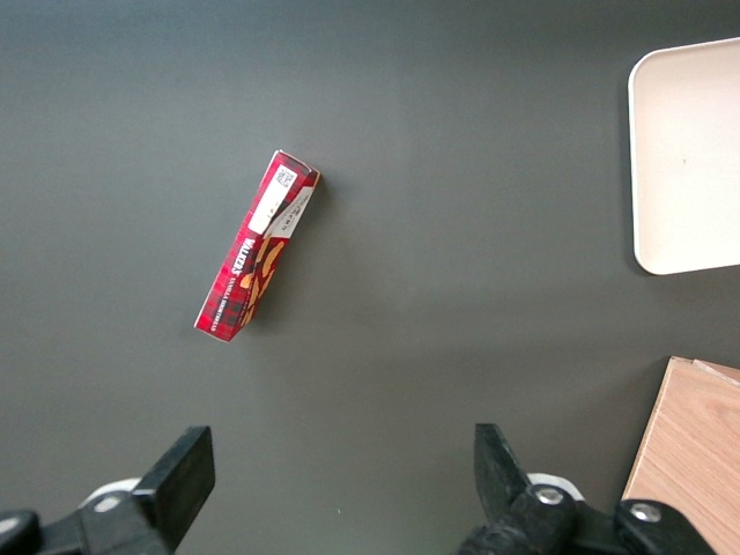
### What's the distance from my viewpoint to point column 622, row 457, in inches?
around 23.9 in

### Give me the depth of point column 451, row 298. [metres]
around 0.573 m

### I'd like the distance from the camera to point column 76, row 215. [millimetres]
around 556 mm

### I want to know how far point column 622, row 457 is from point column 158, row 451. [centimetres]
around 63.6 cm

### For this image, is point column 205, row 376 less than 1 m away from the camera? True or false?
true

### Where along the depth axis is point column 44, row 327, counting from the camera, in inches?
around 22.7 in

